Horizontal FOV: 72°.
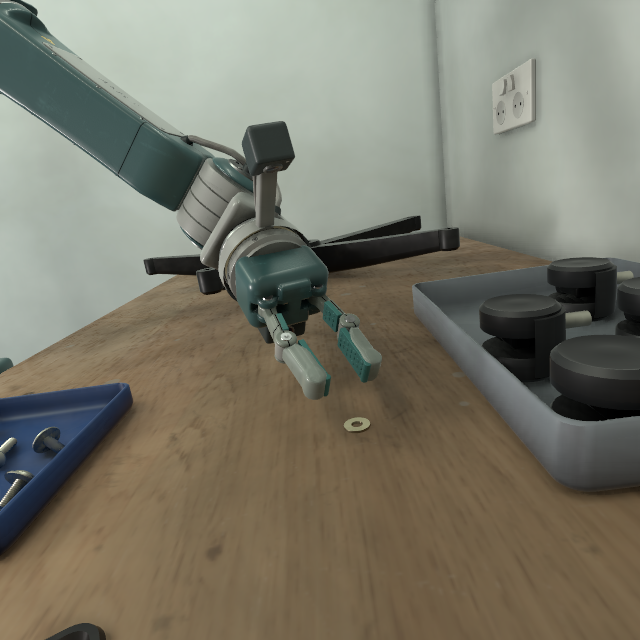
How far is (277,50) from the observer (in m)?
1.074

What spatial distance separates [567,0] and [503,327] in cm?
52.4

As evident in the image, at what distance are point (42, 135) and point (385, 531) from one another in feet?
4.338

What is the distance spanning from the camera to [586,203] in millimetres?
564

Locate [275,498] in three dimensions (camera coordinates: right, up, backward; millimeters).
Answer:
(-21, -86, -211)

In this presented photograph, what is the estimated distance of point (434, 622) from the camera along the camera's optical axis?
141mm

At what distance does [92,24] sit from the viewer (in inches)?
41.55

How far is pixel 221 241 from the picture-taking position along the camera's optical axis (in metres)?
0.320

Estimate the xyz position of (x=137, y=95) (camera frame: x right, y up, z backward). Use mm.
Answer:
(-459, 565, -1098)

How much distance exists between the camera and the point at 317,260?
297 mm

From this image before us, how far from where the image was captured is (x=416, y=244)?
0.626 m

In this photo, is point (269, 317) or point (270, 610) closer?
point (270, 610)

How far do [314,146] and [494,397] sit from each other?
102.0 centimetres

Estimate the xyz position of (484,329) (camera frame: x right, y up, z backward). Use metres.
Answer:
(0.110, -0.006, -0.291)

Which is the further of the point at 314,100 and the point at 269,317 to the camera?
the point at 314,100

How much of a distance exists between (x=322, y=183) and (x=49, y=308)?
850 millimetres

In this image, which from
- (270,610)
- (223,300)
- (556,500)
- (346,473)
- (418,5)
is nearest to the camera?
(270,610)

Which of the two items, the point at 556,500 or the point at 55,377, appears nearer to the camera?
the point at 556,500

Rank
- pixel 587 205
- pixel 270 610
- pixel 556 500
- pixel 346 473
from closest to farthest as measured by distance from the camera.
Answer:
1. pixel 270 610
2. pixel 556 500
3. pixel 346 473
4. pixel 587 205

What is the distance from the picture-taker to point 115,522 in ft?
0.689

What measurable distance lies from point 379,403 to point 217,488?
11.7 cm

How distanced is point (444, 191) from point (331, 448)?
106.3 centimetres

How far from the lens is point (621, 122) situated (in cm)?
48.2
